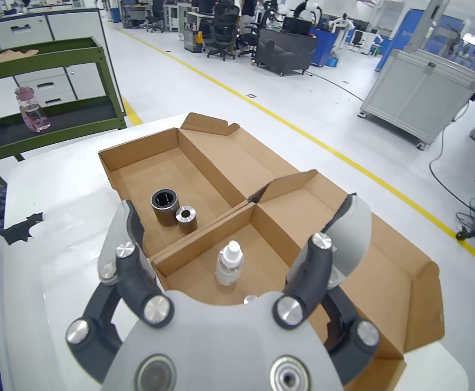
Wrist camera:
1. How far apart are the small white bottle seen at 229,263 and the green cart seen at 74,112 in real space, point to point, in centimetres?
About 128.5 cm.
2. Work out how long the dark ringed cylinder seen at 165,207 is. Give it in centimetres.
About 8.1 cm.
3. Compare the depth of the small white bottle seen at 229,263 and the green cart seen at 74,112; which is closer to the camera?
The small white bottle.
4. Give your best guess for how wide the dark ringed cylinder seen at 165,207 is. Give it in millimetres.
About 46 mm.
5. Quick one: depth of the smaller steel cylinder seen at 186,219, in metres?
About 0.337 m.
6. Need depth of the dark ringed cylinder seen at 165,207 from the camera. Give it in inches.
About 12.9 in.
